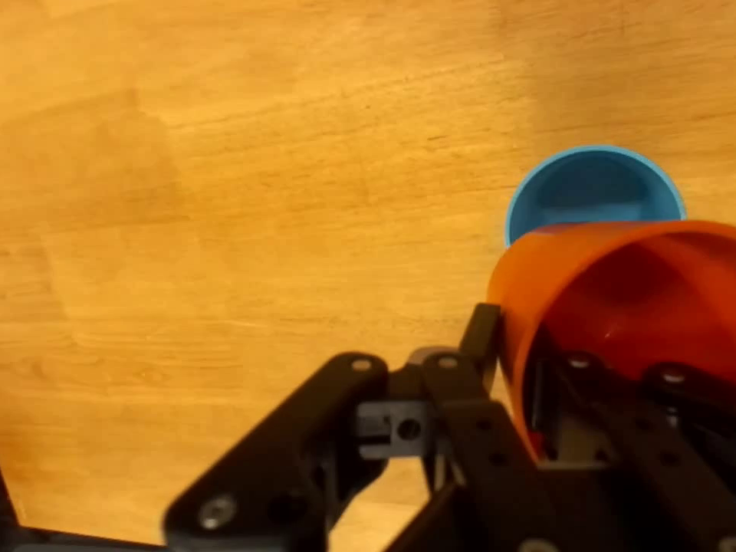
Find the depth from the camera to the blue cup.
11.2 inches
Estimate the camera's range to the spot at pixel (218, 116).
15.6 inches
